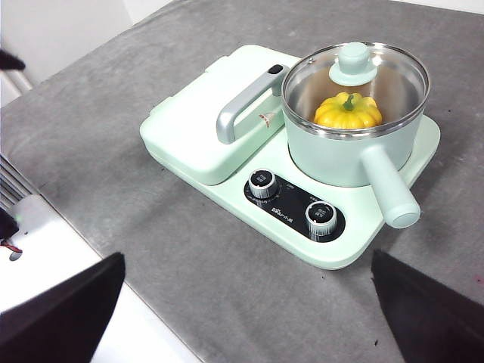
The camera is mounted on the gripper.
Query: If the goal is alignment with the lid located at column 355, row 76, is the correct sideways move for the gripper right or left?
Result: right
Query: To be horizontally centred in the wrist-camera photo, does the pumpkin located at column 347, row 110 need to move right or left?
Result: left
